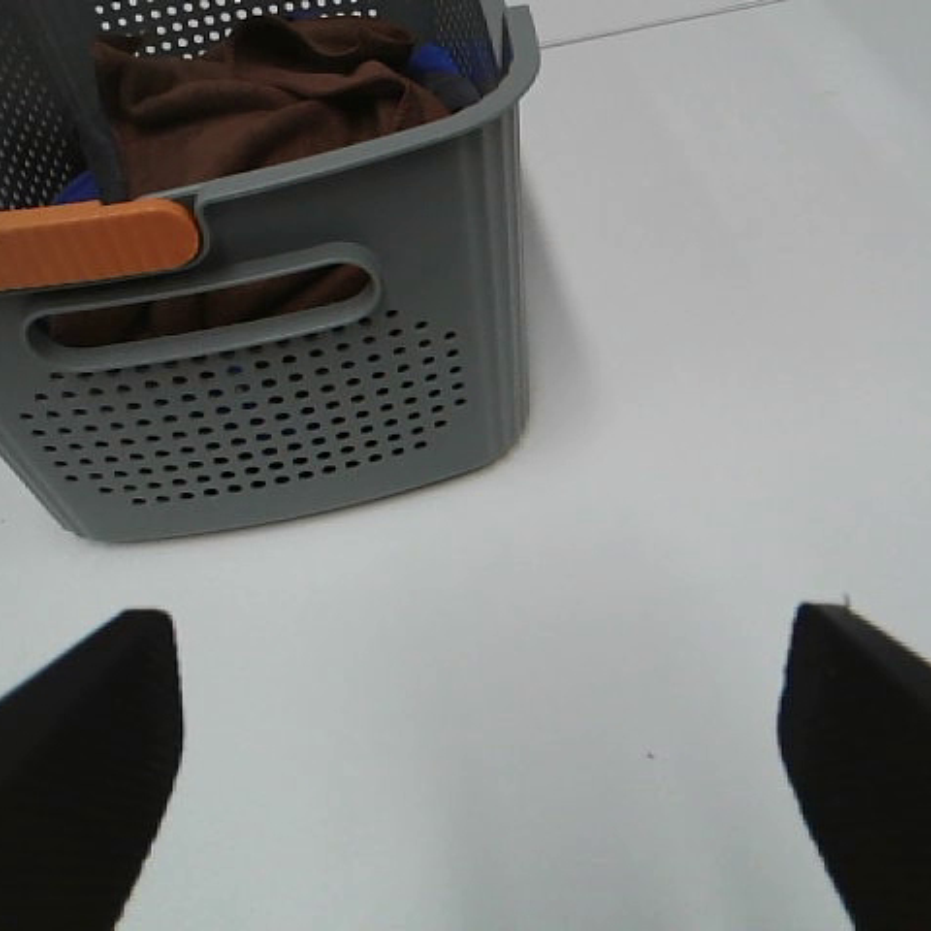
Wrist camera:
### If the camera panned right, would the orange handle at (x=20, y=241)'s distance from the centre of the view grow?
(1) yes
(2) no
(1)

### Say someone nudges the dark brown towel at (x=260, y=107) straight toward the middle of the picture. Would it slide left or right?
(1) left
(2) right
(2)

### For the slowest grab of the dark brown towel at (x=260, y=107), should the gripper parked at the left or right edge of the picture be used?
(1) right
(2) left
(1)

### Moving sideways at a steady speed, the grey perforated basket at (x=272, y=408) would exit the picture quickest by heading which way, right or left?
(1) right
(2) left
(2)

